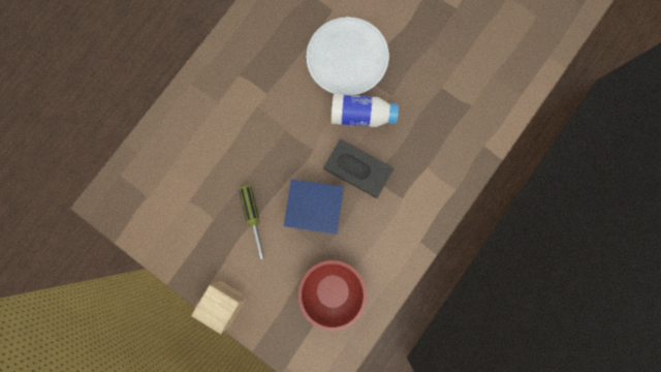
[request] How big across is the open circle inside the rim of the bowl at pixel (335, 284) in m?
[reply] 0.09m.
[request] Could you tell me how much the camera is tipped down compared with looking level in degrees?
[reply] 83°.
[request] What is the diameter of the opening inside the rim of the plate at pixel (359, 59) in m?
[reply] 0.13m.
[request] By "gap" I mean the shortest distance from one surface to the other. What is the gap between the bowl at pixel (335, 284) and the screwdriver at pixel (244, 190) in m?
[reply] 0.07m.
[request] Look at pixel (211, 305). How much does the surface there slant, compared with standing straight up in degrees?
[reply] 90°.
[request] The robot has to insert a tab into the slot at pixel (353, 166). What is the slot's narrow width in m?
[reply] 0.03m.
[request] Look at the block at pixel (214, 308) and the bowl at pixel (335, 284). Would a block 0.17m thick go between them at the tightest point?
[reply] No.
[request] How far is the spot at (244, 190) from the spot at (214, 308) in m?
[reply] 0.18m.
